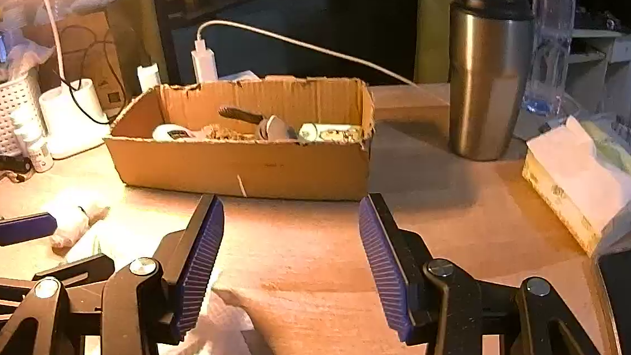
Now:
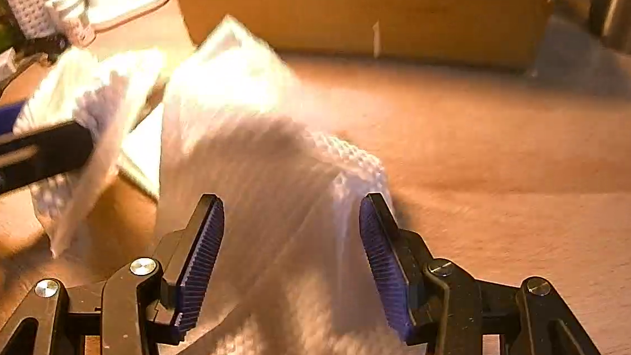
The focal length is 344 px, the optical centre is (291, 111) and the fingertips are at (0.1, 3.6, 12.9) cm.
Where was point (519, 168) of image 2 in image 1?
[334, 274]
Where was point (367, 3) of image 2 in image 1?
[232, 163]
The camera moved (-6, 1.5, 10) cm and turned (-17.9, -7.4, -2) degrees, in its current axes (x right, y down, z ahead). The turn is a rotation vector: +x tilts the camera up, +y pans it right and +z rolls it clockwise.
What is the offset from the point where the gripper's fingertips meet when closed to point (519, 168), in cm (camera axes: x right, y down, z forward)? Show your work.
Match in image 1: (334, 274)
Lens distortion: too large to triangulate
Estimated depth ~ 14.9 cm
Right of the camera ~ 12.0 cm
Down from the camera ~ 2.9 cm
From the fingertips = (right, down, depth) - fingertips = (12.0, 2.9, 14.9) - (0.1, 3.6, 12.9) = (11.9, -0.7, 2.0) cm
Between the fingers? no
